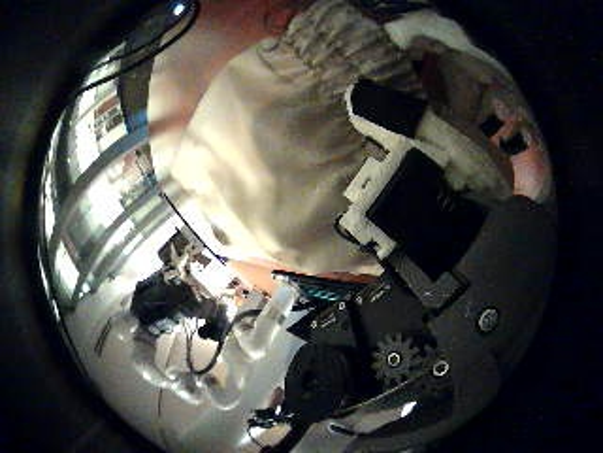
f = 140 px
- Measure point <236, 325> to point <228, 301>, straight line. I need it in cm. Tell me briefly.
- The 3D distance between point <236, 325> and point <228, 301> comes to 32.1 cm.
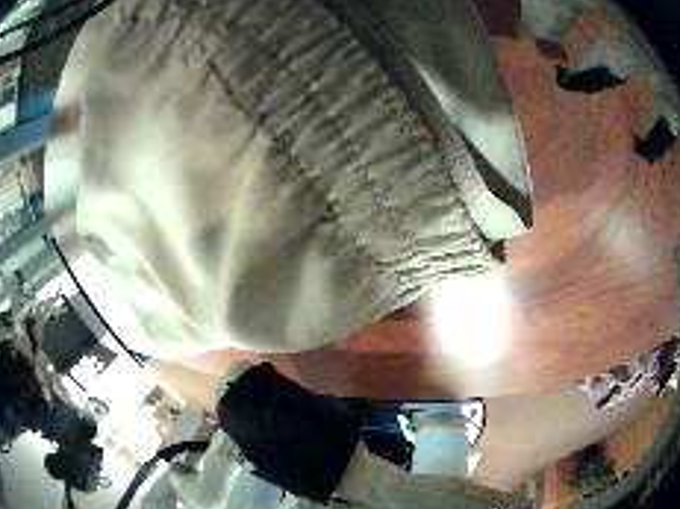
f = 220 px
- Measure point <472, 431> to point <198, 366>, straight line. I need it in cm. Tell me briefly.
- The 3D distance between point <472, 431> and point <198, 366> comes to 49.8 cm.
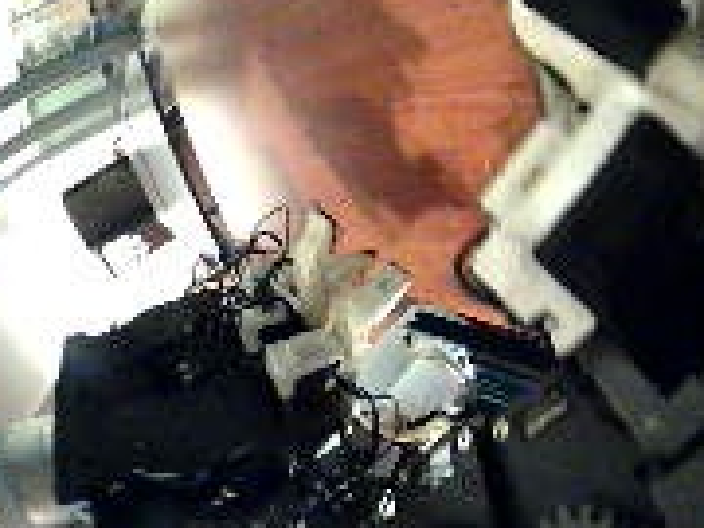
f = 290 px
- Measure point <295, 189> to point <494, 393>, straight line. I need it in cm. Tell me briefly.
- The 3D distance between point <295, 189> and point <494, 393> comes to 44.4 cm.
